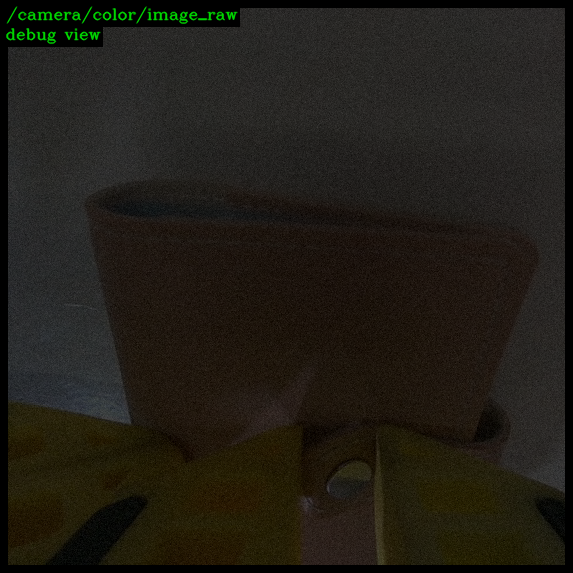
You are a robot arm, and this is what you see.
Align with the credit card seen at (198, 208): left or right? left
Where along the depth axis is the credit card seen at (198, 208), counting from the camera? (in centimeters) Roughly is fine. 8
